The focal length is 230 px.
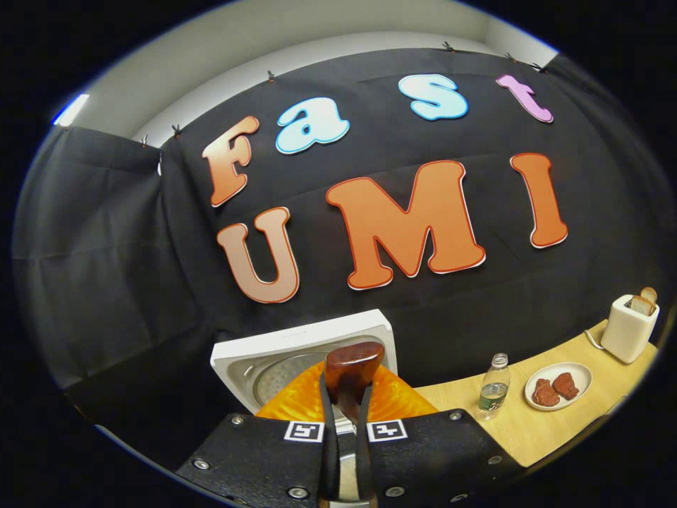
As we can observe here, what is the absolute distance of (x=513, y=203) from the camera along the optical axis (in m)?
0.456

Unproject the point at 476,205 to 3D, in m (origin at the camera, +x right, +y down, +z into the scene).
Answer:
(0.353, -0.143, 0.492)

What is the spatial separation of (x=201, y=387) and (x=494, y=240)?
3.450ft

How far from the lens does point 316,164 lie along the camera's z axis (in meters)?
0.607

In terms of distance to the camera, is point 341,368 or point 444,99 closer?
point 341,368

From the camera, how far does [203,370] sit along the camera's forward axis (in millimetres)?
597

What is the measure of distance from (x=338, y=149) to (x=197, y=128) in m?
0.773

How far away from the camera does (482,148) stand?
0.461 m

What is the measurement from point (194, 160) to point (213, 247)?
453 millimetres

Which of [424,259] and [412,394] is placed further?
[424,259]

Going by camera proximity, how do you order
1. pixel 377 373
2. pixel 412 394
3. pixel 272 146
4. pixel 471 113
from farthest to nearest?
pixel 272 146 → pixel 471 113 → pixel 377 373 → pixel 412 394

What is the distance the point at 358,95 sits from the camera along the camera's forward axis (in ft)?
1.791

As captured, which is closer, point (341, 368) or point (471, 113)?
point (341, 368)

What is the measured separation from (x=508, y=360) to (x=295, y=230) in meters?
0.833

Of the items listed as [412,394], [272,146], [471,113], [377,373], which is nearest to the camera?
[412,394]

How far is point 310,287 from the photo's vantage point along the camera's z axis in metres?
0.656

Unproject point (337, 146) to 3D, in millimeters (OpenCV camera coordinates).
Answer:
(-4, -349, 580)

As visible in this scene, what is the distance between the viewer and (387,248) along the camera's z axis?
563 millimetres

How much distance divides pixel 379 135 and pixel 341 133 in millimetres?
106

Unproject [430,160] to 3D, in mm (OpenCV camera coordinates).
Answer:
(238, -278, 508)

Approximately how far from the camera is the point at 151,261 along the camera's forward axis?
63.6cm

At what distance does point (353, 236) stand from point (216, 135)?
2.473 ft

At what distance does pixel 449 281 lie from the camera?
1.743 ft
